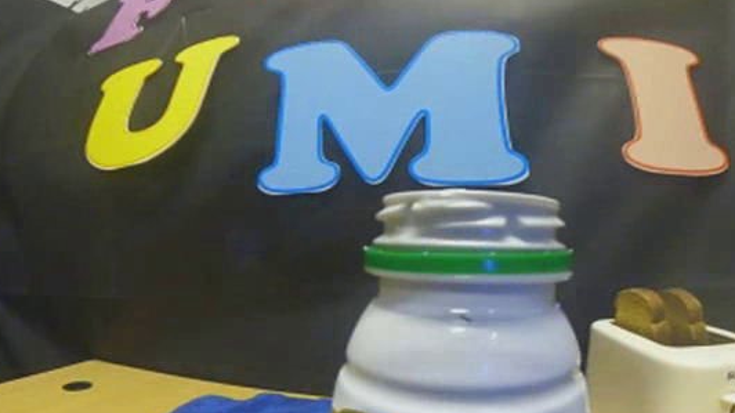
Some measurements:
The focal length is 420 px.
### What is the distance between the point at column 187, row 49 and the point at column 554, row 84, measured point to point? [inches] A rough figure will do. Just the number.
24

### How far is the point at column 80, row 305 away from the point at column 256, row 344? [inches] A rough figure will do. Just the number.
18

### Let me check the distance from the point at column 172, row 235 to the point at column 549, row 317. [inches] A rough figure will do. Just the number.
25

